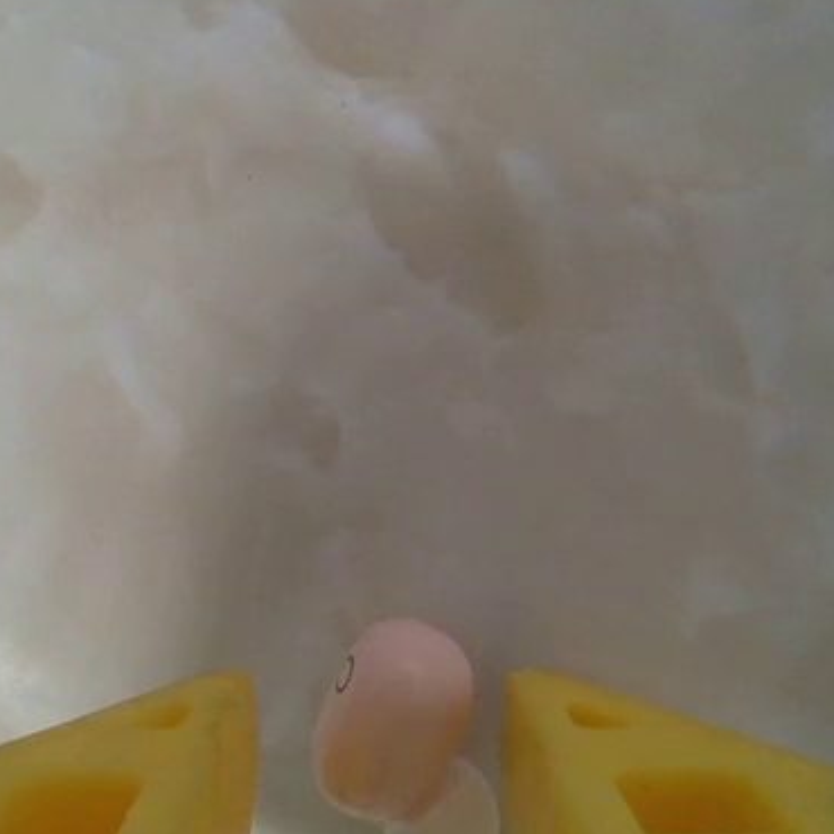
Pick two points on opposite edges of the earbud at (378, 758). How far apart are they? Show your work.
True span ≈ 1.6 cm
Endpoints: (316, 770), (463, 742)
Apparent span = √((463 − 316)² + (770 − 742)²) = 150 px
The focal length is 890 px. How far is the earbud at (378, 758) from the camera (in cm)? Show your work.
Distance = focal length × true span / apparent span = 890 × 1.6 / 150 = 9.5 cm
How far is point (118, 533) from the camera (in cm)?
11.6
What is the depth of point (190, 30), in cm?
11.7
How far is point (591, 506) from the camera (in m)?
0.10
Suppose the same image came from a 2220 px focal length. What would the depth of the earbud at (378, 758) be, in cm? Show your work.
Distance = focal length × true span / apparent span = 2220 × 1.6 / 150 = 23.7 cm
